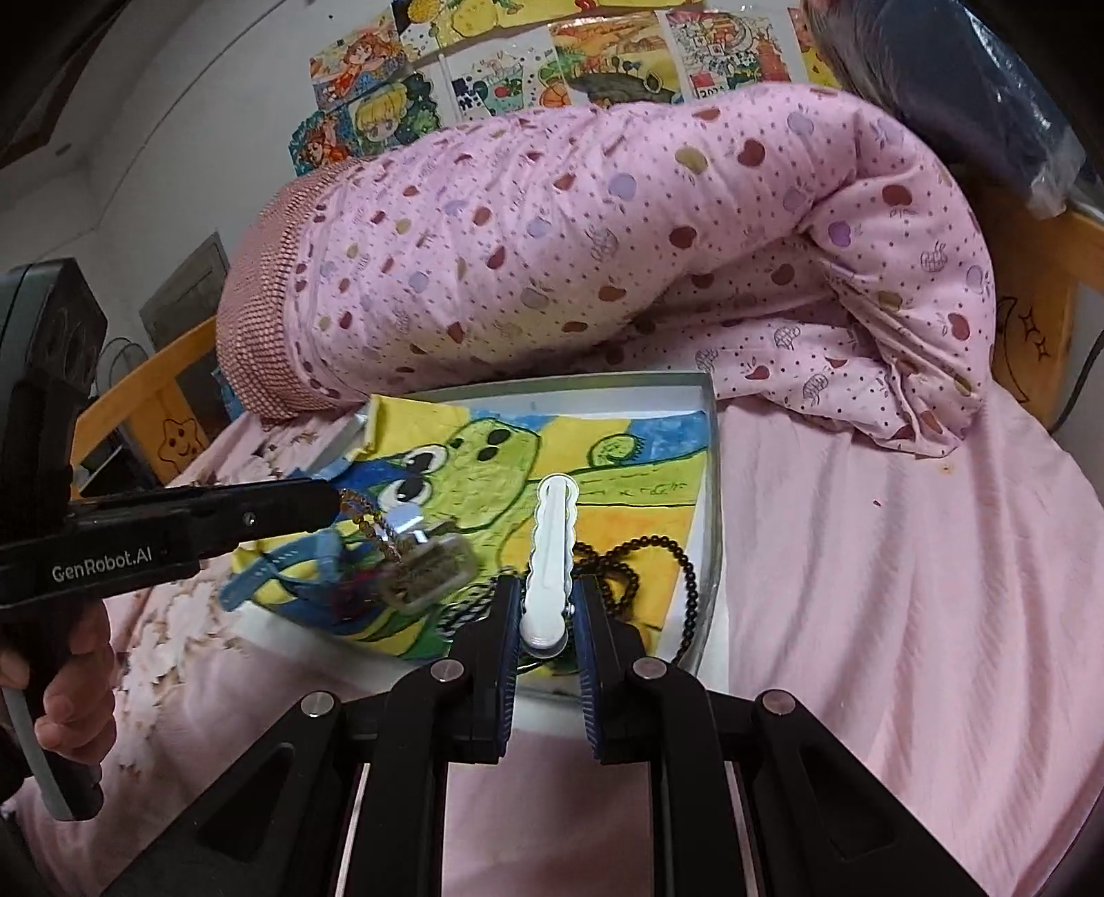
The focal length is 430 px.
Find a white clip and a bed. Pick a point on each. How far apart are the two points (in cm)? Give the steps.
White clip: at (553, 553), depth: about 13.2 cm
Bed: at (898, 587), depth: about 15.7 cm
Gap across the image: about 18.2 cm
Depth gap = 15.7 - 13.2 = 2.5 cm
Distance = sqrt(gap across the image^2 + depth gap^2) = sqrt(18.2^2 + 2.5^2) = 18.4 cm
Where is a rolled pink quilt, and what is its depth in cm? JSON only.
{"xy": [622, 228], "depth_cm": 23.4}
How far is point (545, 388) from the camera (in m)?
0.36
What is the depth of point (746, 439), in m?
0.29
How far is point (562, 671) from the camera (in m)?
0.16
